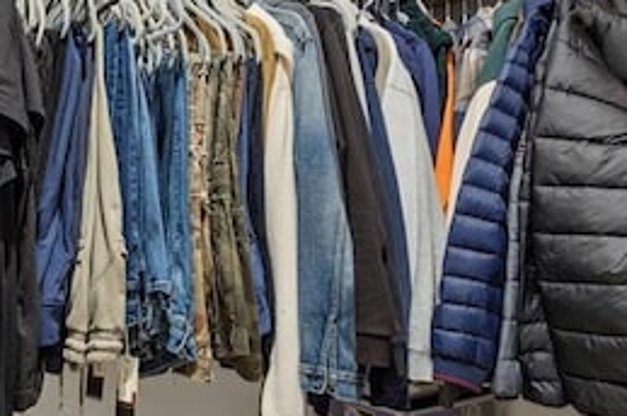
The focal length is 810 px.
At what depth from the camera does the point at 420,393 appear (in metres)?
2.14

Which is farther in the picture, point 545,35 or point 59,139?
point 545,35

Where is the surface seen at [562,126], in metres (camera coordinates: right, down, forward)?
(0.46, -0.15, 1.59)

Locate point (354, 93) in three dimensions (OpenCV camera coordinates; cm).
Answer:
(8, -22, 161)

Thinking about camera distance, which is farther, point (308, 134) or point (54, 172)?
point (308, 134)

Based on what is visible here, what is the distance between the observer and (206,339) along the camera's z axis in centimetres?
146

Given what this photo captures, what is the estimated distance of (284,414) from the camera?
1486mm

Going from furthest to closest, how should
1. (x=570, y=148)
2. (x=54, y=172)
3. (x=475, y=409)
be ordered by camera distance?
(x=475, y=409) → (x=570, y=148) → (x=54, y=172)

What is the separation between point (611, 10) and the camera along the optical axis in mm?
1715

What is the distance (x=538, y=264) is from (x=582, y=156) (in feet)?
0.71

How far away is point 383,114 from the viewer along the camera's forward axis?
1.68 meters

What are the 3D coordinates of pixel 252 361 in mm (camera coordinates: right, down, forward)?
(-118, 294, 1518)

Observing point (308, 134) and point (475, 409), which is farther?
point (475, 409)

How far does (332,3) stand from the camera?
1772 millimetres

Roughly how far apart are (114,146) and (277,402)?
56 centimetres

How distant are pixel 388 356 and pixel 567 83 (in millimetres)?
622

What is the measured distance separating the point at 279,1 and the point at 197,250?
0.61 metres

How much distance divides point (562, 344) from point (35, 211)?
0.99 m

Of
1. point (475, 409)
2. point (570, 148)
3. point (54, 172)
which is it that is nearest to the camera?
point (54, 172)

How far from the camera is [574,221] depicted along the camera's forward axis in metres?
1.54

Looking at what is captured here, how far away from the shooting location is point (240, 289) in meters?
1.50

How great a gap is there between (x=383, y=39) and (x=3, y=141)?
0.86 meters

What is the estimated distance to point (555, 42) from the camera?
5.41 feet
